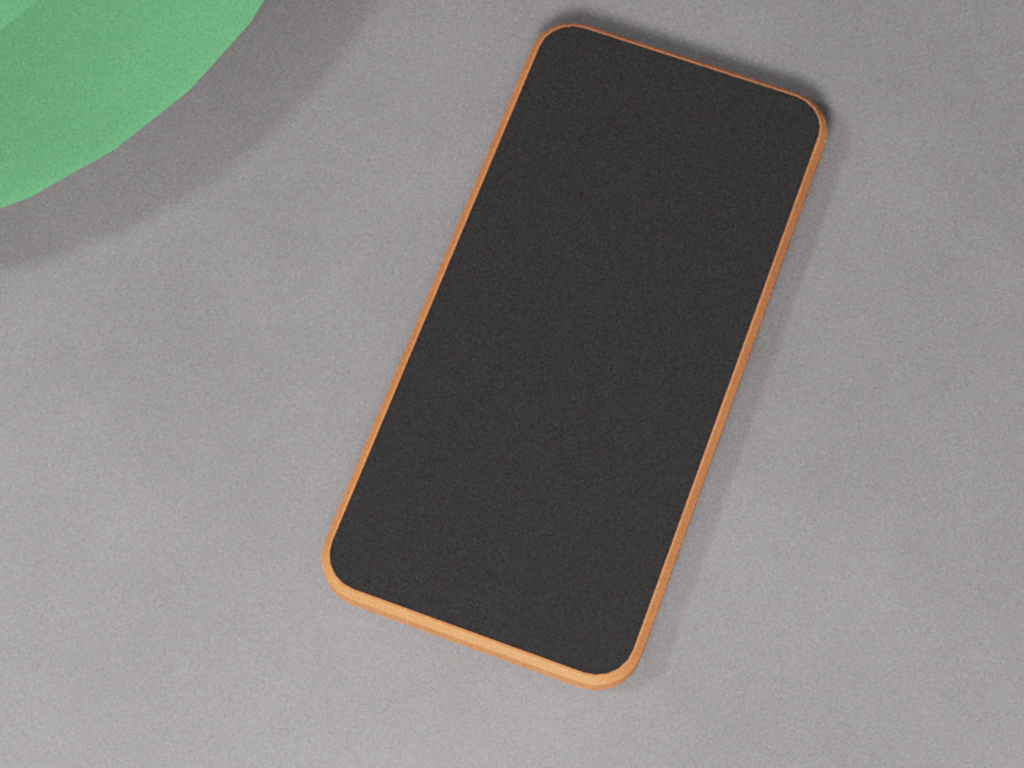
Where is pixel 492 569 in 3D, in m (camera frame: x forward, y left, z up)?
(0.492, 0.004, -0.041)

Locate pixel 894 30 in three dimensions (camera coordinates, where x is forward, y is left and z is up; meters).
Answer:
(0.551, -0.096, 0.089)

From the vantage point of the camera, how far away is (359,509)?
1.631 ft

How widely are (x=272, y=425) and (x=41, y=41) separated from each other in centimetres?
11.5

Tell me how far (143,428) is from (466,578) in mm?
85

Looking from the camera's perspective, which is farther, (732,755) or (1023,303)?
(1023,303)

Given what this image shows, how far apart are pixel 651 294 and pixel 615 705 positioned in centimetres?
9.7

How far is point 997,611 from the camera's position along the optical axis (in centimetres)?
49.7

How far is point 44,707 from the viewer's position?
0.489 meters

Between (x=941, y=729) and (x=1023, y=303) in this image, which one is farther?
(x=1023, y=303)

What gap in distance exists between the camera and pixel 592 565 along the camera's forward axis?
0.492 m

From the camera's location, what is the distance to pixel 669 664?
49.3cm

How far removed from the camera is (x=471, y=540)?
0.495 m

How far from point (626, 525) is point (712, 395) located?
0.123 feet

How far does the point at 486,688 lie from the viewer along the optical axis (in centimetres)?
49.1

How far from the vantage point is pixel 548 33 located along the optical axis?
1.778 feet
